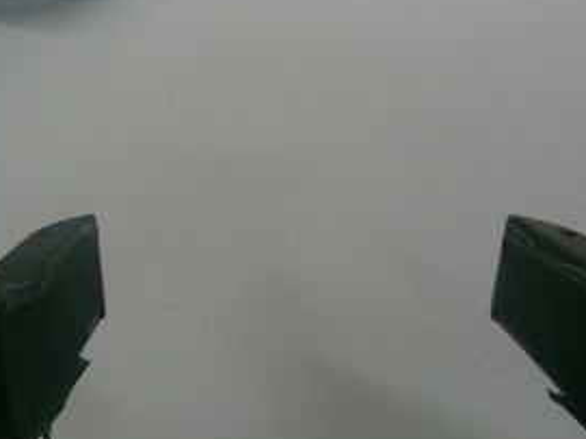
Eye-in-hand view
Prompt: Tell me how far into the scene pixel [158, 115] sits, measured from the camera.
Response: 19.8 cm

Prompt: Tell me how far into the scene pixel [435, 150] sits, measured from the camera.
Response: 19.8 cm

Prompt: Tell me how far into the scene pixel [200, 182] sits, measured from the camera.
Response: 17.8 cm

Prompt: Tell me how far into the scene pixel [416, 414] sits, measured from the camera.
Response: 13.6 cm

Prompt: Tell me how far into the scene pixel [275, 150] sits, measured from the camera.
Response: 19.1 cm

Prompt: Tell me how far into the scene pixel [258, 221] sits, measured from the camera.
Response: 17.0 cm

